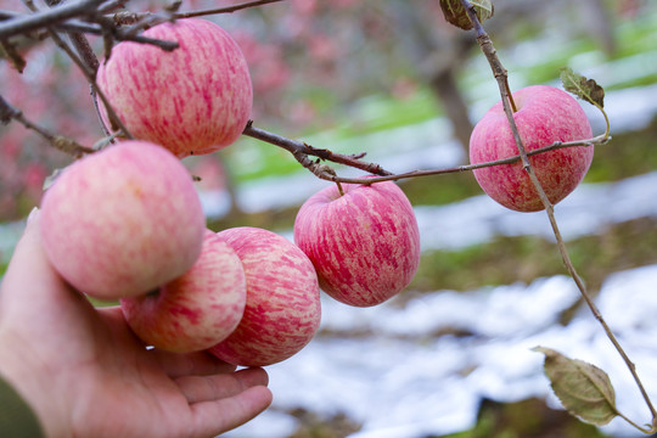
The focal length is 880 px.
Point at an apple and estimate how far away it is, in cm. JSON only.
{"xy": [123, 220], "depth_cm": 44.6}
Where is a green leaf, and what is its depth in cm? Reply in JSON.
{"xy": [580, 387], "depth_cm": 54.9}
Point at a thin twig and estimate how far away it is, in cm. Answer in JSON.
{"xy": [377, 169], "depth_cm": 60.7}
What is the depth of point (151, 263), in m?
0.45
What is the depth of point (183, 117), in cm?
51.4
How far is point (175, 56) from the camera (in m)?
0.51
